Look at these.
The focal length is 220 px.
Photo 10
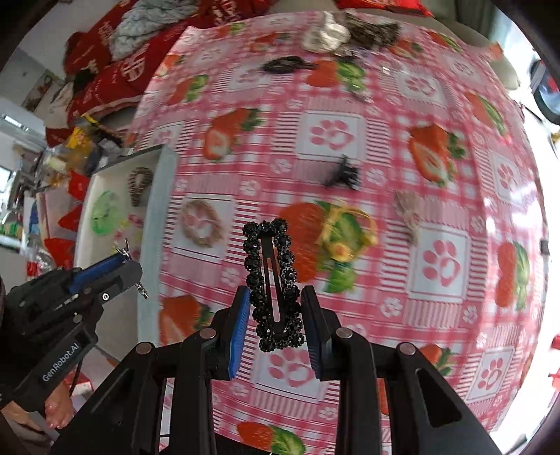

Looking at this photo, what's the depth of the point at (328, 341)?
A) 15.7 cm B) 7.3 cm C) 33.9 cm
B)
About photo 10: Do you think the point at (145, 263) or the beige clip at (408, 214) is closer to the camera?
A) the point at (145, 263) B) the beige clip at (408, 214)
B)
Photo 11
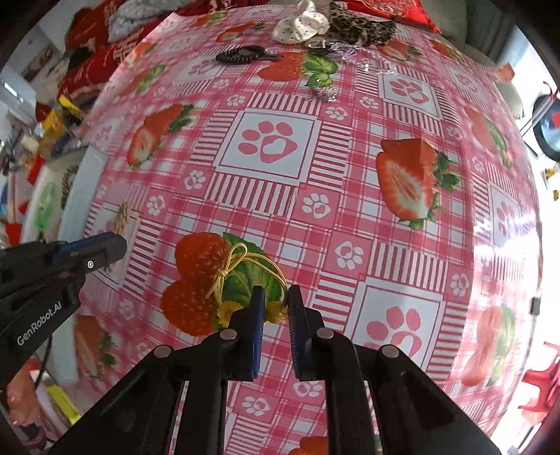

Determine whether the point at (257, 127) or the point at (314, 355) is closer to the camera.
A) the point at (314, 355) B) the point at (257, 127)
A)
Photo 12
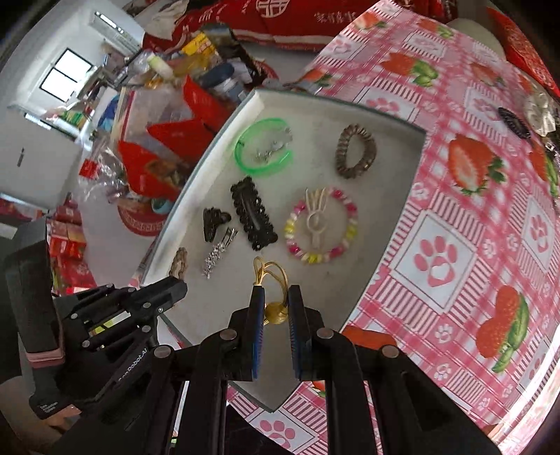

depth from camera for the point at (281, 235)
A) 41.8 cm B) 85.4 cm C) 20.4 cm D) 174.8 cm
C)
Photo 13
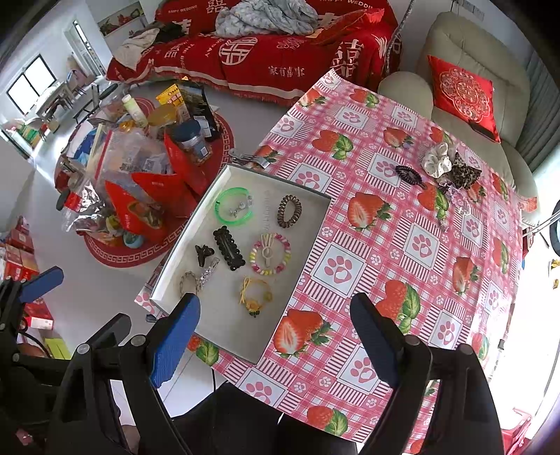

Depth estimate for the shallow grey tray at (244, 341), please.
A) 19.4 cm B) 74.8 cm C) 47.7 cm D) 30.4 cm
D)
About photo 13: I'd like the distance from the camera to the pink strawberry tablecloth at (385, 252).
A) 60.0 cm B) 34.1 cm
B)
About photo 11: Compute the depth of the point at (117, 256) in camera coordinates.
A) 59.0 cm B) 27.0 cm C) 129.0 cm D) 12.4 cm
D)
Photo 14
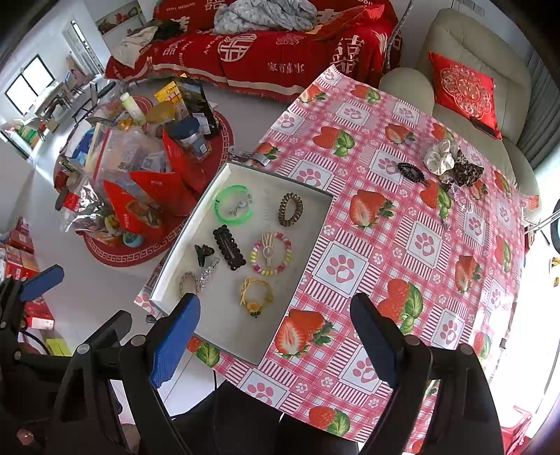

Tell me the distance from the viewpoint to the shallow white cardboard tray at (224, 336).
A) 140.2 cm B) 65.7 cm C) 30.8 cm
C)
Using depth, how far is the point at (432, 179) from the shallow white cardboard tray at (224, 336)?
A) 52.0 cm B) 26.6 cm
A)
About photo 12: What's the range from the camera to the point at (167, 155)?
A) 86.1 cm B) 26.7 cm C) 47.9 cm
C)
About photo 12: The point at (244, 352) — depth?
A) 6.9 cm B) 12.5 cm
A)
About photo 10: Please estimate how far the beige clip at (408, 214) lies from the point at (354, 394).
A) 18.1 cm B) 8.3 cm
A)
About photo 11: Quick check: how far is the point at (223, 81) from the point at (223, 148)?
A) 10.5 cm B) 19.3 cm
A)
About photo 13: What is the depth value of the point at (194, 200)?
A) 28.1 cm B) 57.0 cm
B)
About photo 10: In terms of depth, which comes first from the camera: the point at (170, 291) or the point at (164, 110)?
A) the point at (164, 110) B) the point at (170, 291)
B)
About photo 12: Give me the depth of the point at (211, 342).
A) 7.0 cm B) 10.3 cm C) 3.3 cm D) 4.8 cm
A)
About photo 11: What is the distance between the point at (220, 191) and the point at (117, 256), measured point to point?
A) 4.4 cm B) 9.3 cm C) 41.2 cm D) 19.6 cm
B)
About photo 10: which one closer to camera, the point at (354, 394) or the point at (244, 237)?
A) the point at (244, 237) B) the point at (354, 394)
B)
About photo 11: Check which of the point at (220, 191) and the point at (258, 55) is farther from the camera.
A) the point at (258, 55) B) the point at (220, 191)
A)
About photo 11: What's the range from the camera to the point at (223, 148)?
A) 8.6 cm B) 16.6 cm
B)
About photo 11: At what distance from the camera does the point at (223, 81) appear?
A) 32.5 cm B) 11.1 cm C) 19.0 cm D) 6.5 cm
C)
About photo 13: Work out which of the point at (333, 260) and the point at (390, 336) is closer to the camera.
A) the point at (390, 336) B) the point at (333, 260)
A)
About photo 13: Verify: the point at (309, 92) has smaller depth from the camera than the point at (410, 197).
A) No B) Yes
A)
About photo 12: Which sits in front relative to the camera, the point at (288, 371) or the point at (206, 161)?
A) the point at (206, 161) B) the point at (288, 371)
B)
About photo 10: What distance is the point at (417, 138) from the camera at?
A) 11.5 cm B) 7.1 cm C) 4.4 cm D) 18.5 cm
D)
